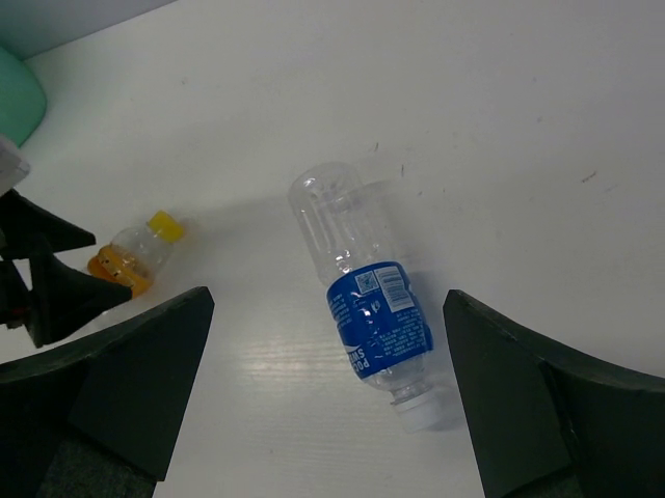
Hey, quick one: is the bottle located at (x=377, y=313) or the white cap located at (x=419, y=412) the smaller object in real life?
The white cap.
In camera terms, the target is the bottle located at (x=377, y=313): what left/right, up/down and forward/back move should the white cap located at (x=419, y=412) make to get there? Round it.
Left by 3 centimetres; up by 6 centimetres; forward by 1 centimetre.
